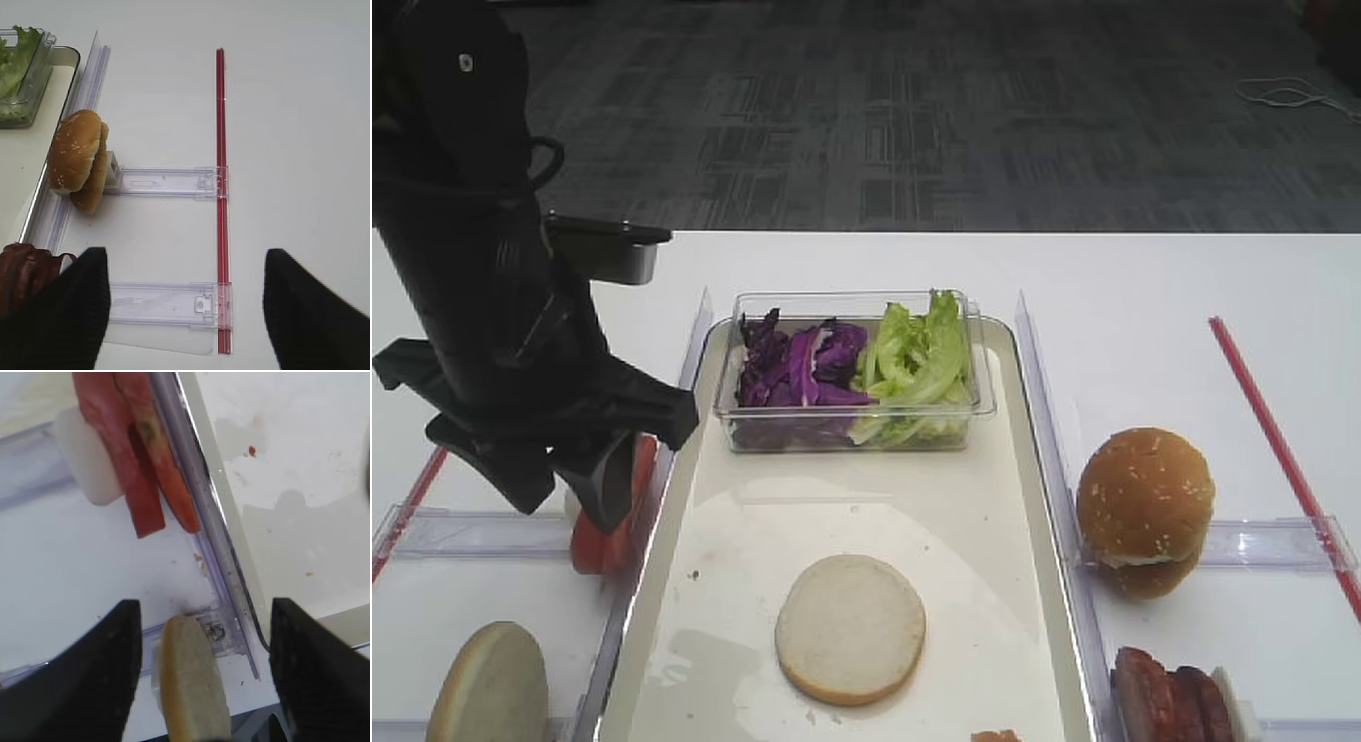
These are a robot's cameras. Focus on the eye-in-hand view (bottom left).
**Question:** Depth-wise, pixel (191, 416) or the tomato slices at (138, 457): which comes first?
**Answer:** The tomato slices at (138, 457) is in front.

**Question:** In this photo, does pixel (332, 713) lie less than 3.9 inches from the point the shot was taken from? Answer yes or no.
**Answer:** yes

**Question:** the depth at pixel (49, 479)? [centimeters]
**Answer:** It's 20.6 centimeters away.

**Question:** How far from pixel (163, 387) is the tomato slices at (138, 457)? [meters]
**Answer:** I'd say 0.062 meters.

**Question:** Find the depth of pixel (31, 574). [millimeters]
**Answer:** Around 233 millimeters.

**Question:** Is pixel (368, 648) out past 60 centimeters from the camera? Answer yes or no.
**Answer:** no

